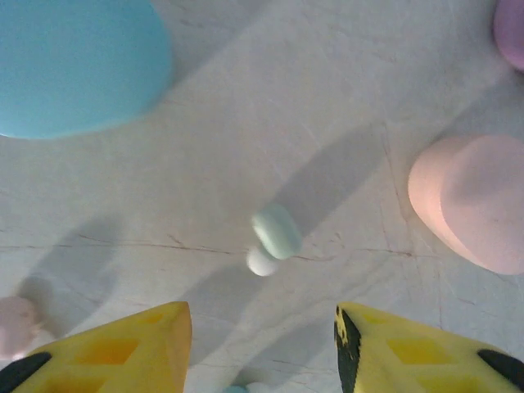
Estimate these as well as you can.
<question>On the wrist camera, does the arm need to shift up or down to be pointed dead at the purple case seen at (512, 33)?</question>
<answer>Up</answer>
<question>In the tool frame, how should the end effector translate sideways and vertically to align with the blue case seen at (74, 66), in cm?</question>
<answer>Left: 5.0 centimetres; up: 6.6 centimetres</answer>
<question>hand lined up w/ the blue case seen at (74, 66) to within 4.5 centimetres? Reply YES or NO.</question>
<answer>NO</answer>
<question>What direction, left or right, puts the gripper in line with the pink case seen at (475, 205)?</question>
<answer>Right</answer>
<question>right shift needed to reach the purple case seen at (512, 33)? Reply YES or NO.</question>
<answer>YES</answer>
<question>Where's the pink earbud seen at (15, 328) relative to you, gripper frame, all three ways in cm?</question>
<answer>Left: 8.4 centimetres; down: 1.6 centimetres; forward: 1.0 centimetres</answer>
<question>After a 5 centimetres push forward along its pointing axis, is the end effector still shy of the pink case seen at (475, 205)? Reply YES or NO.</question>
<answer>NO</answer>
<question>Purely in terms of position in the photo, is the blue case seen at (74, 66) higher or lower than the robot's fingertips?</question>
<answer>Higher</answer>
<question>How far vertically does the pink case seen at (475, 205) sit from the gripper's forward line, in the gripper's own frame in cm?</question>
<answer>Up: 2.0 centimetres</answer>
